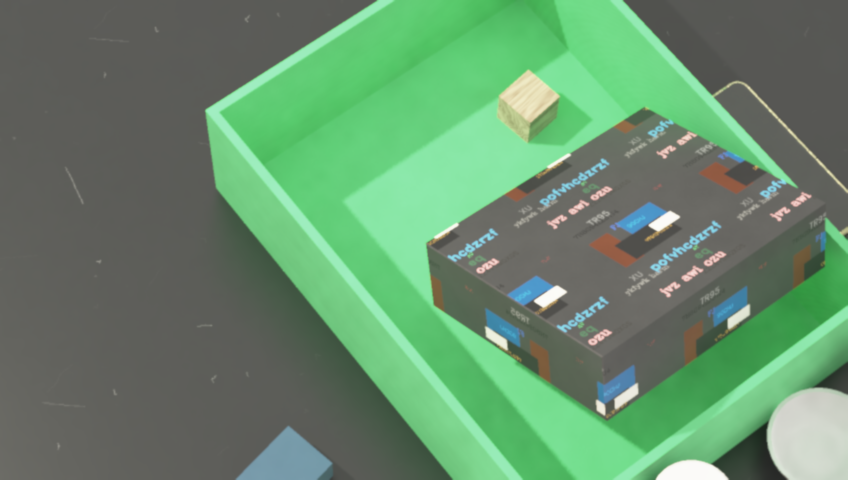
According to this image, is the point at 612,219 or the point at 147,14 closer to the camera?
the point at 612,219

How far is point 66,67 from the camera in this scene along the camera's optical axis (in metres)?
1.74

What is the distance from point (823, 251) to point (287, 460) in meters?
0.41

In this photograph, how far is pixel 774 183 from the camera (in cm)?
154.8

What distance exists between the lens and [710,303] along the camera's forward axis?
58.33 inches

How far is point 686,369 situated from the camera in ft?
5.35

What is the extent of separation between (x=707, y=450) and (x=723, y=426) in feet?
0.11

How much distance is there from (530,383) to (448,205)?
0.16m

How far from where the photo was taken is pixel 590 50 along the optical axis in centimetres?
171.6

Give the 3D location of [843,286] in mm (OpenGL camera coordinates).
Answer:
(300, -33, -1581)

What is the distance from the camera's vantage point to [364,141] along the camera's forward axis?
171.1cm

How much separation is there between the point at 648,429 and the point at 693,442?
10.3 centimetres

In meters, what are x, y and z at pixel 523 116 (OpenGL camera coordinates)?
(0.076, 0.094, -1.686)

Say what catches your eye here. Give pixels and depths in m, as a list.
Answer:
- box (626, 259): 1.498 m

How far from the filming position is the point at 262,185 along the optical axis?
1.57 m

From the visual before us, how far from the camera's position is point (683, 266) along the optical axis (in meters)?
1.49

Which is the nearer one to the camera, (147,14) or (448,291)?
(448,291)

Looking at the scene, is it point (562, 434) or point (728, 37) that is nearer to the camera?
point (562, 434)
